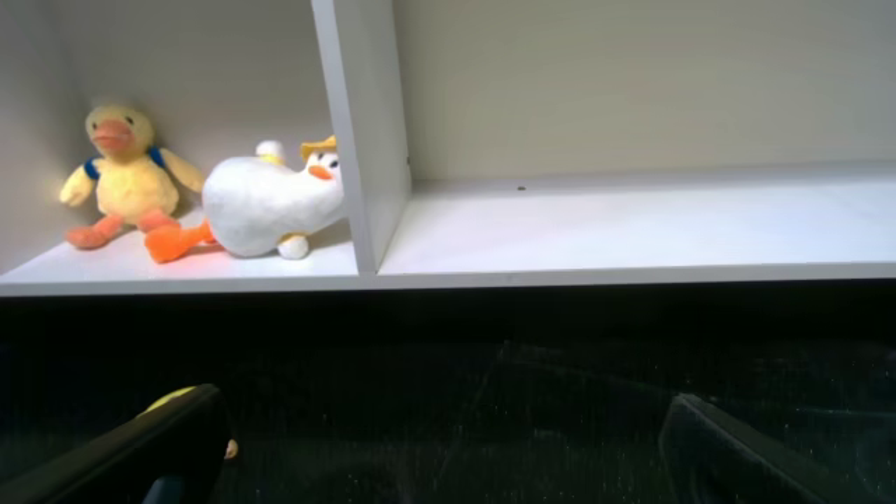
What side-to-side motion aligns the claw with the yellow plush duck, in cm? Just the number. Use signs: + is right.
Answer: -28.4
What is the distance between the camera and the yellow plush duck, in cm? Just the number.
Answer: 40.7
